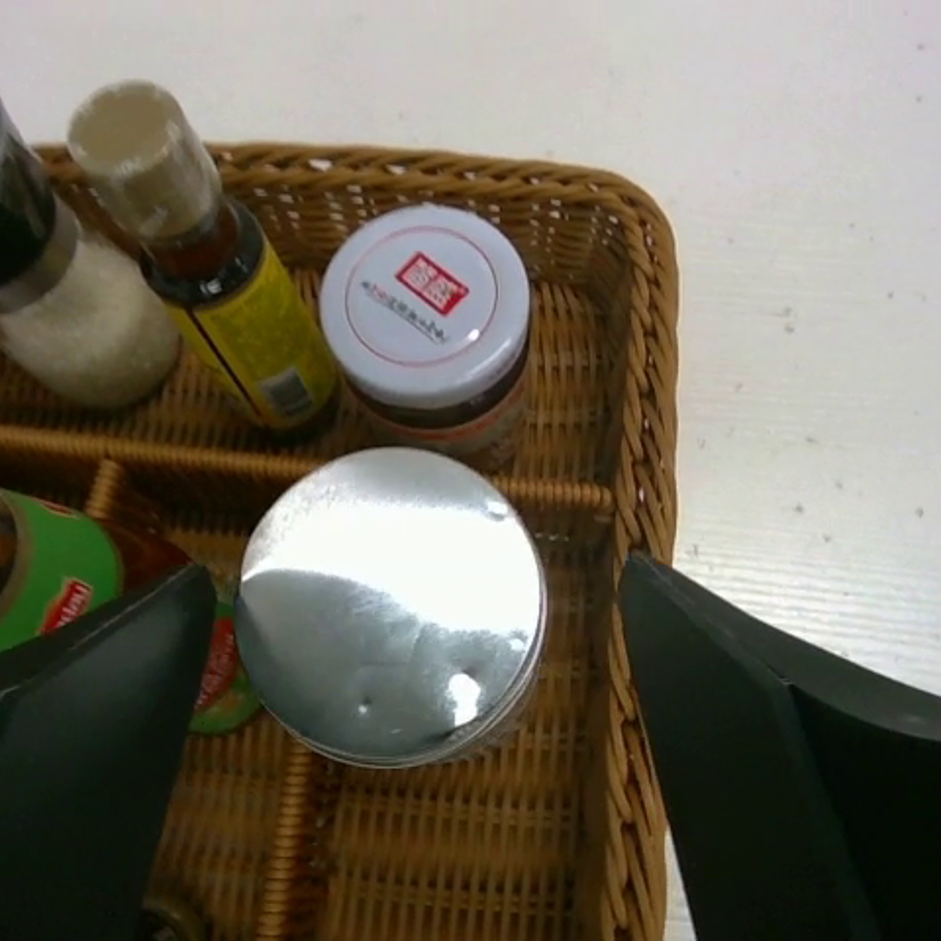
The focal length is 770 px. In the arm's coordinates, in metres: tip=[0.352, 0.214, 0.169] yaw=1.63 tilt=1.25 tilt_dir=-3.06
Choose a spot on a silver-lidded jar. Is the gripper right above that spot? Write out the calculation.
Silver-lidded jar: pixel (391, 602)
Going straight down, the gripper lands at: (414, 577)
Offset right in the picture ≈ -0.003 m
Offset up in the picture ≈ -0.007 m
Picture right, in the arm's axes = (cos(yaw), sin(yaw)) = (cos(1.63), sin(1.63)) = (-0.059, 0.998)
Picture up, in the arm's axes = (-sin(yaw), cos(yaw)) = (-0.998, -0.059)
Move = offset right × picture right + offset up × picture up = -0.003 × (-0.059, 0.998) + (-0.007) × (-0.998, -0.059) = (0.007, -0.003) m
New position = tip + move = (0.352, 0.214) + (0.007, -0.003) = (0.359, 0.211) m
Length of the move = √(0.007² + (-0.003)²) = 0.008 m
Lined up (within 0.02 m)? 0.008 < 0.02, so yes
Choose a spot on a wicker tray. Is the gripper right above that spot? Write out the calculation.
Wicker tray: pixel (530, 841)
Going straight down, the gripper lands at: (414, 577)
Offset right in the picture ≈ 0.021 m
Offset up in the picture ≈ -0.057 m
Picture right, in the arm's axes = (cos(yaw), sin(yaw)) = (cos(1.63), sin(1.63)) = (-0.059, 0.998)
Picture up, in the arm's axes = (-sin(yaw), cos(yaw)) = (-0.998, -0.059)
Move = offset right × picture right + offset up × picture up = 0.021 × (-0.059, 0.998) + (-0.057) × (-0.998, -0.059) = (0.056, 0.024) m
New position = tip + move = (0.352, 0.214) + (0.056, 0.024) = (0.408, 0.238) m
Length of the move = √(0.056² + 0.024²) = 0.061 m
Lined up (within 0.02 m)? 0.061 ≥ 0.02, so no
